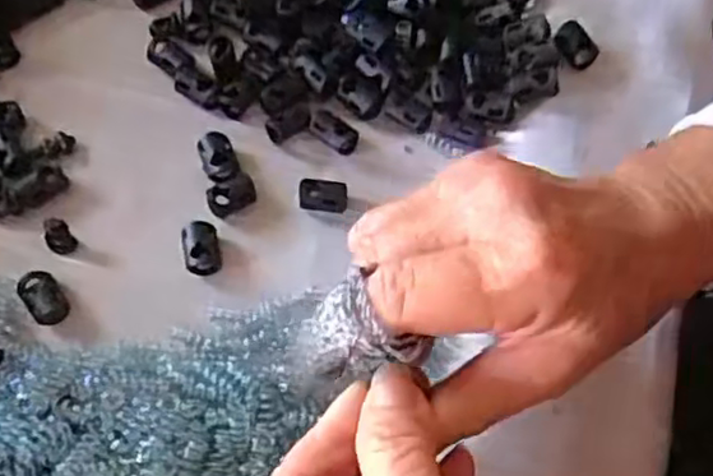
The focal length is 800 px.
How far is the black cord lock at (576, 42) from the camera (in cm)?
34.9
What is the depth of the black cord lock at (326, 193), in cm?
33.4
